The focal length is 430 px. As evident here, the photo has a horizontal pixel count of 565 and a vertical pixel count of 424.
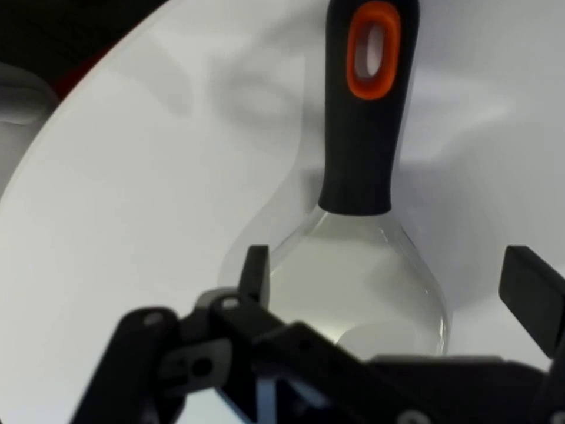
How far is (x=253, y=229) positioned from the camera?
0.893 ft

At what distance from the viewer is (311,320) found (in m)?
0.268

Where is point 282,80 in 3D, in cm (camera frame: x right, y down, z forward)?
(0.0, -6.7, 21.9)

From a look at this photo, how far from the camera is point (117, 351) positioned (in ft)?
0.319

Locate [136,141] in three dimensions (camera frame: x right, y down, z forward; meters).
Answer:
(-0.082, -0.039, 0.246)

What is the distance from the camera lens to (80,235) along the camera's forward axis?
0.945 feet

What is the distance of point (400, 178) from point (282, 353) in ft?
0.569

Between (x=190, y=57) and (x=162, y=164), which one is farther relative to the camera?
(x=162, y=164)

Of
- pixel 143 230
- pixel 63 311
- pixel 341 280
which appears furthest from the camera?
pixel 63 311

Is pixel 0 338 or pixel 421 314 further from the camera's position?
pixel 0 338

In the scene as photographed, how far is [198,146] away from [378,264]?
4.77 inches

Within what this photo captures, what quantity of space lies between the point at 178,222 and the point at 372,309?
0.132 metres

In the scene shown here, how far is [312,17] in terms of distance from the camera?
0.202 metres

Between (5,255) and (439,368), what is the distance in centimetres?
30.6

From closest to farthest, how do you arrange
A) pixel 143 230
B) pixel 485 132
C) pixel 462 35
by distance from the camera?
pixel 462 35
pixel 485 132
pixel 143 230

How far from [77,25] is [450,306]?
1.004m

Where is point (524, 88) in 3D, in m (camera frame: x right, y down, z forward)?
(0.119, -0.061, 0.208)

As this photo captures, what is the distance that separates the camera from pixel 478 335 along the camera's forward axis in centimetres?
30.3

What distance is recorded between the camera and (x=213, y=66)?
219 millimetres

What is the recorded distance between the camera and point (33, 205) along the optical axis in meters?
0.278

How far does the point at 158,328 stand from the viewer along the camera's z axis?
0.104m

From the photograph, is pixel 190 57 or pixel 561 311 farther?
pixel 190 57

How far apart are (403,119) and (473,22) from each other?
0.176 ft
